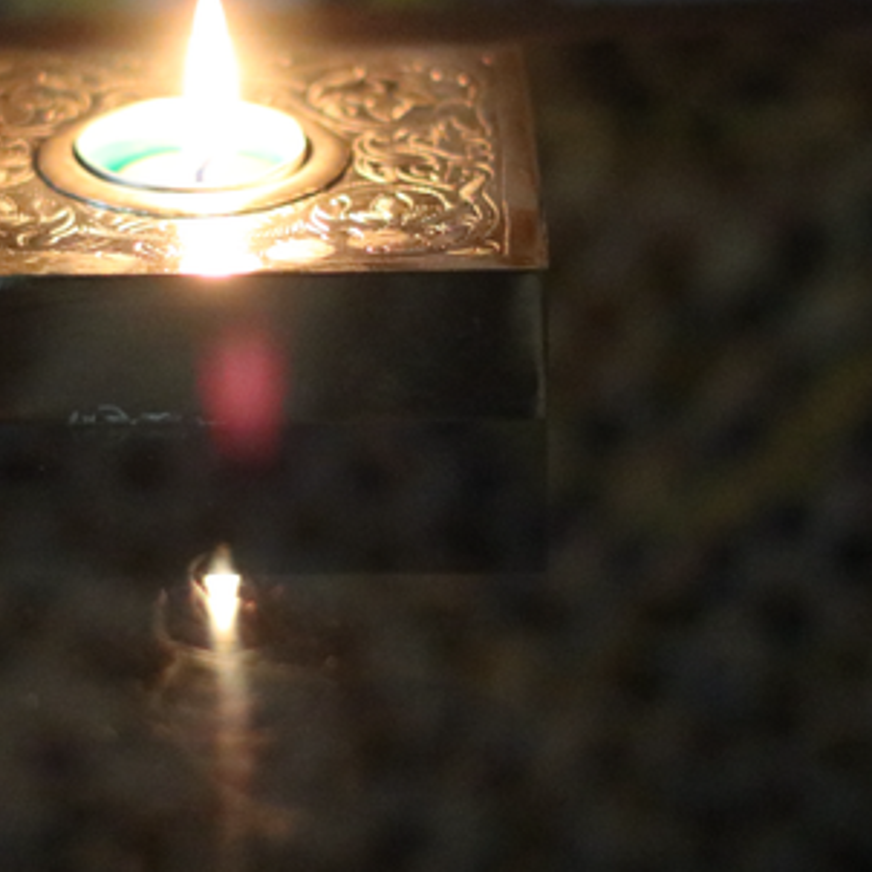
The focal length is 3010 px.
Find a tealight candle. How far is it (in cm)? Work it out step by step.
Pixel: (194, 128)
Opposite edges: (79, 160), (290, 116)
Span in pixels = sqrt((290 - 79)**2 + (160 - 116)**2) = 216 px
Actual span ~ 3.6 cm
Distance from the camera = focal length * actual span / span in pixels = 3010 * 3.6 / 216 = 50.2 cm
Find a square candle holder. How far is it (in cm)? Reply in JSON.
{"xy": [197, 324], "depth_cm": 45.7}
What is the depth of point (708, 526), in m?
0.501
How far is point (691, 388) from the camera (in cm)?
53.6
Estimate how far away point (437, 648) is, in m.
0.473
